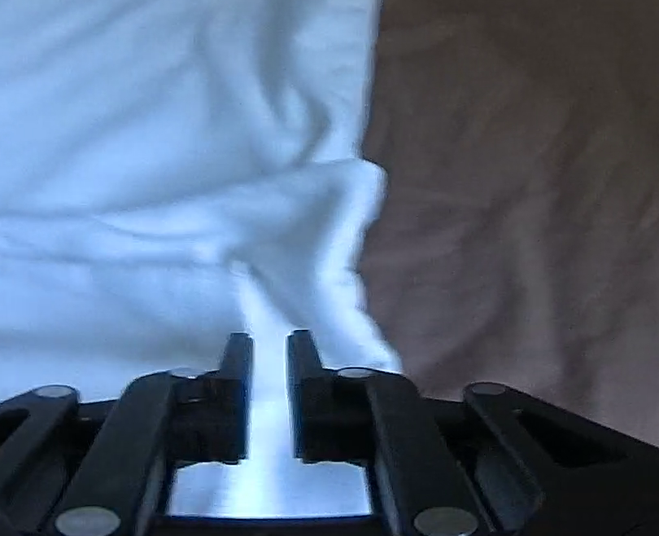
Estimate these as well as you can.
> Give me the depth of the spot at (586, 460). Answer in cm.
7.4 cm.
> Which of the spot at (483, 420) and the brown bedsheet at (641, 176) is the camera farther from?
The brown bedsheet at (641, 176).
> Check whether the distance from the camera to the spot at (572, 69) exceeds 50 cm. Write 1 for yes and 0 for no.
0
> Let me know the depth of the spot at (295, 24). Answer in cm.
27.3 cm.
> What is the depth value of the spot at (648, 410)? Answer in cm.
19.2 cm.
